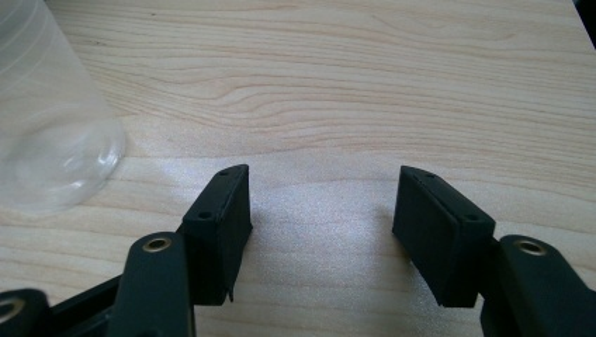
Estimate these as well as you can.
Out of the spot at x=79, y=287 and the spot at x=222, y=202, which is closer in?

The spot at x=222, y=202

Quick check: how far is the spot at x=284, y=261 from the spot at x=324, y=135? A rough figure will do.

6 cm

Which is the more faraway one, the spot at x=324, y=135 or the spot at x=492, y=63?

The spot at x=492, y=63

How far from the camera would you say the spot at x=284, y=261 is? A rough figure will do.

10 cm

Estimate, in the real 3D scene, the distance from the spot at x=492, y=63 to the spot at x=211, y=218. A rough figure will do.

16 cm

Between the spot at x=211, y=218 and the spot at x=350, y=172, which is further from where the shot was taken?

The spot at x=350, y=172

